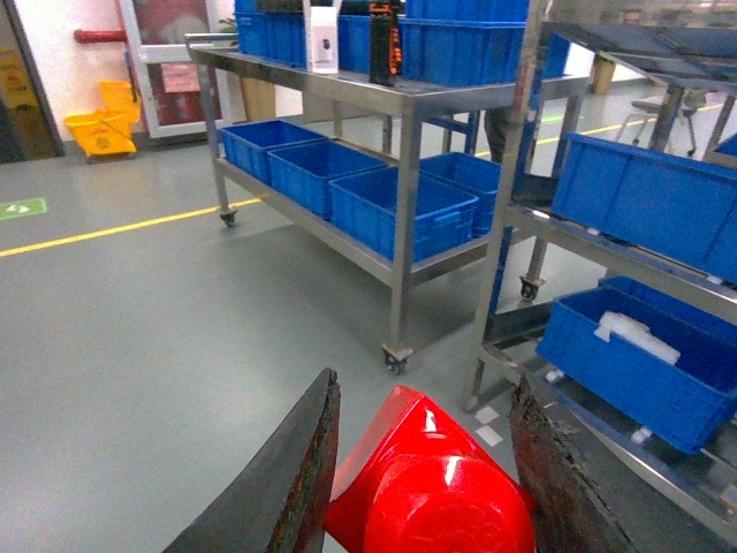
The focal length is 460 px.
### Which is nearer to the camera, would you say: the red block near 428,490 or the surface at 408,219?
The red block near 428,490.

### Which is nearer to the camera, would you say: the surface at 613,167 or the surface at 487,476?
The surface at 487,476.

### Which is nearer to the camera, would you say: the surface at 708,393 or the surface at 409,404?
The surface at 409,404.

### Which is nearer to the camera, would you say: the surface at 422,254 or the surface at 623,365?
The surface at 623,365.

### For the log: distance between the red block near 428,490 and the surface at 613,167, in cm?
About 101.1 cm.

